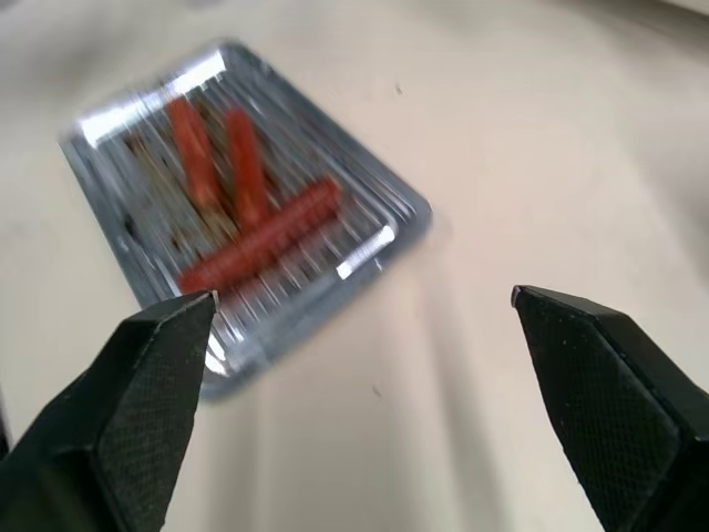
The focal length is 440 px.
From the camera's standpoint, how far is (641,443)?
0.199 ft

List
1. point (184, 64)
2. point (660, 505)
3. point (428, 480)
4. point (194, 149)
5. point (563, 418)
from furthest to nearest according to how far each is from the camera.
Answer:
point (184, 64)
point (194, 149)
point (428, 480)
point (563, 418)
point (660, 505)

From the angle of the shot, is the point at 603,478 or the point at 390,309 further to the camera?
the point at 390,309

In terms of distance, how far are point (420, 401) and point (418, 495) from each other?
0.114 feet

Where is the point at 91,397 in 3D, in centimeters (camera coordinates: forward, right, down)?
(5.9, -3.5, 1.8)

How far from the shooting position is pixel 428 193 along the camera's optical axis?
0.224 m

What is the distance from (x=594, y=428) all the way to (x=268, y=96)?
0.266 m

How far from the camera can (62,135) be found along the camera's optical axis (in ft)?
0.997

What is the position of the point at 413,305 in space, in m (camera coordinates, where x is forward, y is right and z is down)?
(0.199, 0.031, 0.019)

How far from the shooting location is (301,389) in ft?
0.622

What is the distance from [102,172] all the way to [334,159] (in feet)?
0.480

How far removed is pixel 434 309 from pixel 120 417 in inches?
6.11

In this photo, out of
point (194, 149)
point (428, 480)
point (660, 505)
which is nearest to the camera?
point (660, 505)

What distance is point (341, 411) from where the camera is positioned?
7.18 inches

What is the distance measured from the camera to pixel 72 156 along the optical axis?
282 millimetres

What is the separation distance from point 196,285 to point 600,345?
0.178 meters

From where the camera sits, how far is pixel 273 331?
0.203 m

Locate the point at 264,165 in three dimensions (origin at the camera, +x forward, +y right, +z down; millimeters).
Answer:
(251, -47, -57)

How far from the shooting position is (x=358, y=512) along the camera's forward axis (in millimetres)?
162

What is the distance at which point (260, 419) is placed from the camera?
0.609ft

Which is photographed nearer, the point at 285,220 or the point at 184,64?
the point at 285,220

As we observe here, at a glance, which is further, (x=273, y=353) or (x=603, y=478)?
(x=273, y=353)
